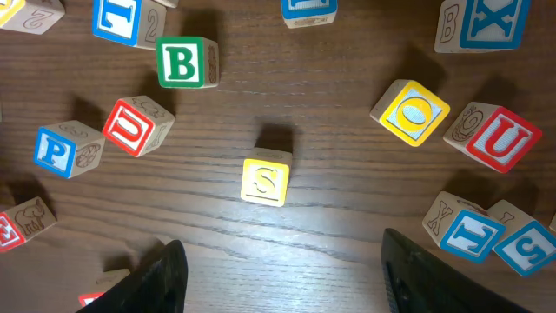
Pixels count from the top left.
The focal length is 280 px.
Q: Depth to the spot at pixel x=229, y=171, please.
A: That's 21.9 cm.
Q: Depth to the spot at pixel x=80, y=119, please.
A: That's 22.4 cm.
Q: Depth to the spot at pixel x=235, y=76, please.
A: That's 19.9 cm.
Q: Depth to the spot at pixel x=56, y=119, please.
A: That's 22.7 cm.
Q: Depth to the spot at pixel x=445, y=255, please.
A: That's 21.6 cm.
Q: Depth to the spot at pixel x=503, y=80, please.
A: That's 17.9 cm.
